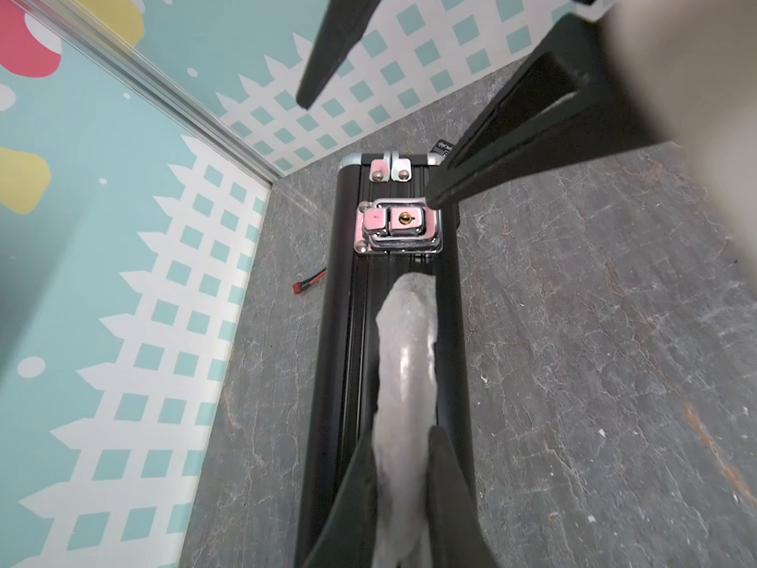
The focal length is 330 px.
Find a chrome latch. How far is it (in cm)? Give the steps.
Location: (396, 225)
Edge pixels: (397, 198), (397, 251)
Size in pixels = 251 - 198 = 53 px
Physical size ~ 2.5 cm
Distance from the camera = focal length * physical size / size in pixels = 330 * 2.5 / 53 = 15.6 cm
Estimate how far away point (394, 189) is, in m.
0.162
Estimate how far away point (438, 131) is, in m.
0.468
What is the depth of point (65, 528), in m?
0.360
